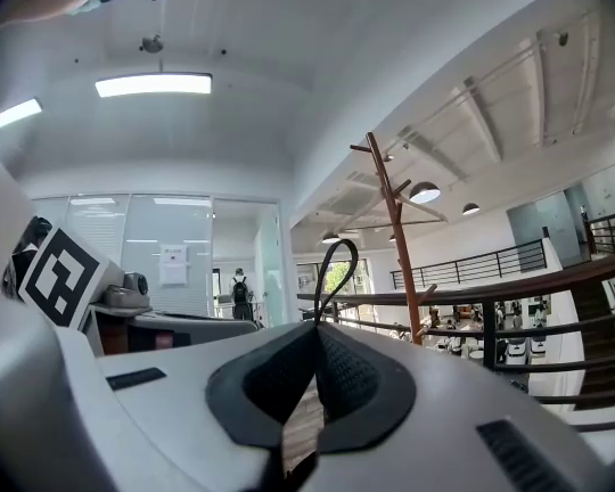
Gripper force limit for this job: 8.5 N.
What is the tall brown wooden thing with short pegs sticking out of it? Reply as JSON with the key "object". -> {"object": "coat rack"}
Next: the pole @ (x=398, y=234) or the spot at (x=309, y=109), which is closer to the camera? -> The pole @ (x=398, y=234)
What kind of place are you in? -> You are indoors on an upper level of a white-walled building that overlooks a lower floor.
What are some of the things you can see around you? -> Coat rack, railings, ceiling lights, glass partition, black-and-white marker
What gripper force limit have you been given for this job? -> The gripper force limit for this job is 8.5 N.
